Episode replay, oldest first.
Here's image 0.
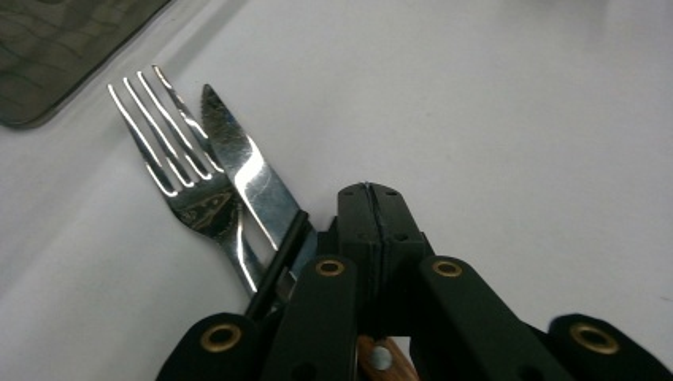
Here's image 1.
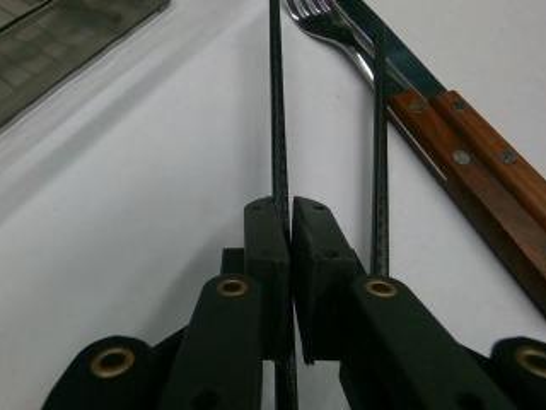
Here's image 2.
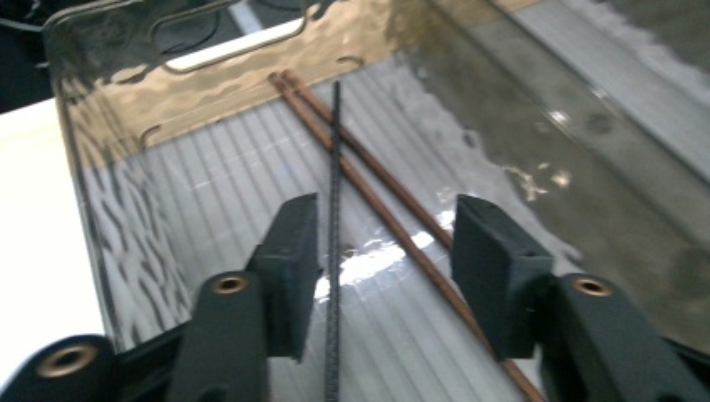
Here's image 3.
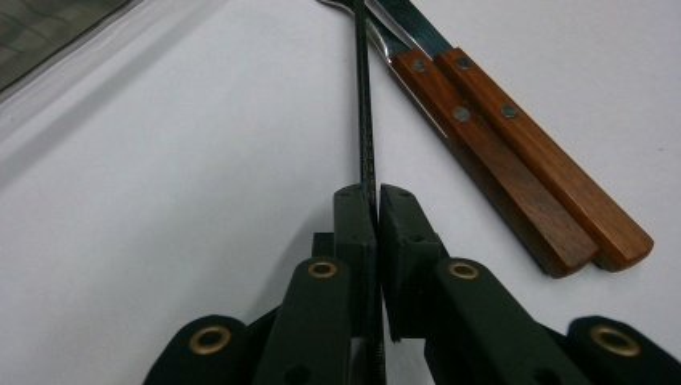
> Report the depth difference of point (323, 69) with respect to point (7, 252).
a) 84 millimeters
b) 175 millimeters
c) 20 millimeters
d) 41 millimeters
d) 41 millimeters
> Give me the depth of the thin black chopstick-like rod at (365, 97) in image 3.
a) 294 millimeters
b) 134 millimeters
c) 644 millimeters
b) 134 millimeters
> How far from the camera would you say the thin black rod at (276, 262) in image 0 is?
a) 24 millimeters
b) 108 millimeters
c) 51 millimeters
b) 108 millimeters
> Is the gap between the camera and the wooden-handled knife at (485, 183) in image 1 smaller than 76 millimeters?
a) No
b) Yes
a) No
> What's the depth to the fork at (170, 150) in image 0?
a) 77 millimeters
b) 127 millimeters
b) 127 millimeters
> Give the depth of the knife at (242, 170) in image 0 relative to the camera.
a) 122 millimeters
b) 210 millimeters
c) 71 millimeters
a) 122 millimeters
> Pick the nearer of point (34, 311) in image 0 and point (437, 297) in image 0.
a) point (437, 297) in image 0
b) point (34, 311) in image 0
a) point (437, 297) in image 0
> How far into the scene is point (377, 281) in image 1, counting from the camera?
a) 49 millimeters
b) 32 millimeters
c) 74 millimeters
c) 74 millimeters
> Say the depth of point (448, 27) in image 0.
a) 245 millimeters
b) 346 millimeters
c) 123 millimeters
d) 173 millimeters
d) 173 millimeters
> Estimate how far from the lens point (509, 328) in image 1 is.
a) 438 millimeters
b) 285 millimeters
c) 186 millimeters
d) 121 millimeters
d) 121 millimeters
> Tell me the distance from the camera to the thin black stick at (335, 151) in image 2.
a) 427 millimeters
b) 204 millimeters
b) 204 millimeters
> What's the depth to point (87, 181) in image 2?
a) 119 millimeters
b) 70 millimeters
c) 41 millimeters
a) 119 millimeters
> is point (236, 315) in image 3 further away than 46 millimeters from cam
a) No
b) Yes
b) Yes
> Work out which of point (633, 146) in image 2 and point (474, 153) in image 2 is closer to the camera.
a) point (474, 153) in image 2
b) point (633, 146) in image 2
b) point (633, 146) in image 2
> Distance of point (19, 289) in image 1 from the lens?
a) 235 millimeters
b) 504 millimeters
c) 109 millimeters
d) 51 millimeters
c) 109 millimeters
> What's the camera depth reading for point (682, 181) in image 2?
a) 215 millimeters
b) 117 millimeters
b) 117 millimeters
